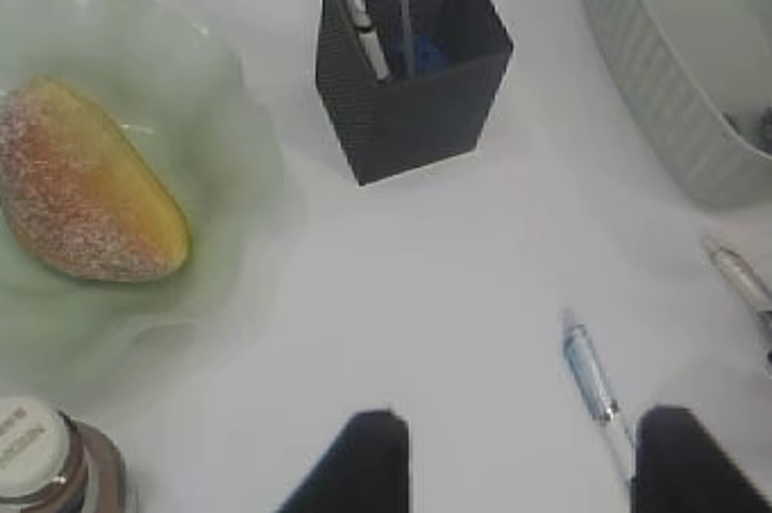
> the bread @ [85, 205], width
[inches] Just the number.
2.7
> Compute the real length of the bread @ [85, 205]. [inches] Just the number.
4.3
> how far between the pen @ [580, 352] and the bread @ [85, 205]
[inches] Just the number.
10.2
